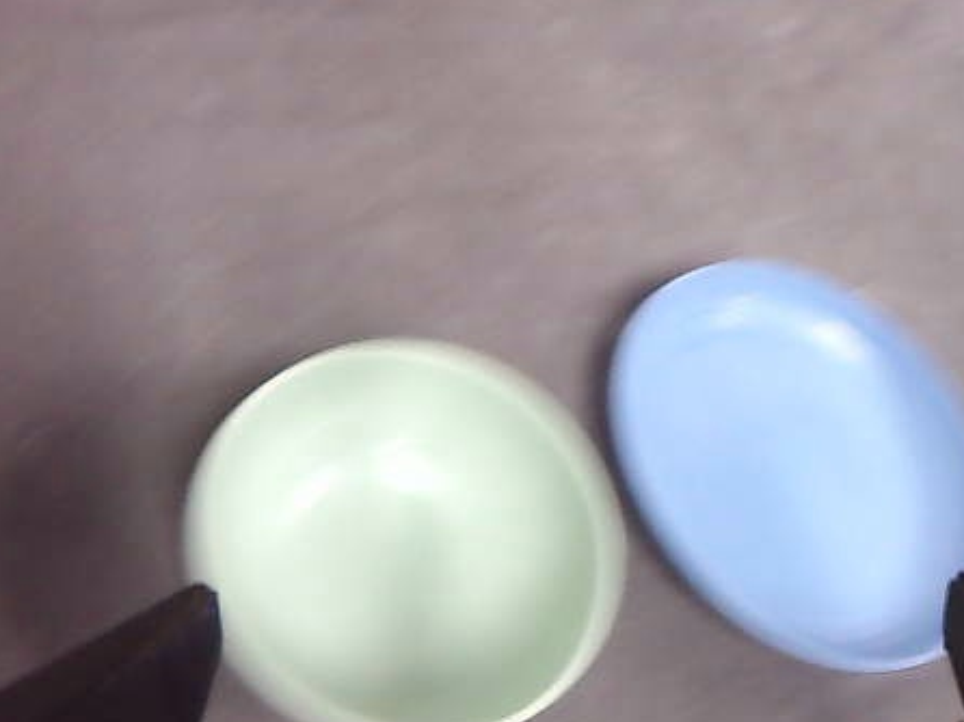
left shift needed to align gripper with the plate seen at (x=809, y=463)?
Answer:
No
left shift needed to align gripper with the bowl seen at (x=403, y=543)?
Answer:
Yes
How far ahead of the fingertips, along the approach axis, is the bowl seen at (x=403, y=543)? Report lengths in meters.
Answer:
That'd be 0.215 meters.
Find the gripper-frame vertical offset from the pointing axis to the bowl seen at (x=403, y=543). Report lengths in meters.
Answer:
Shift 0.118 meters down.
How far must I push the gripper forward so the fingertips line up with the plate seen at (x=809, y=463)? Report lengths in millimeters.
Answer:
I'd say 315 millimeters.
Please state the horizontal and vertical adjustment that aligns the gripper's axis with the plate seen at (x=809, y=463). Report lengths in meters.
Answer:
You'd move 0.104 meters right and 0.133 meters down.
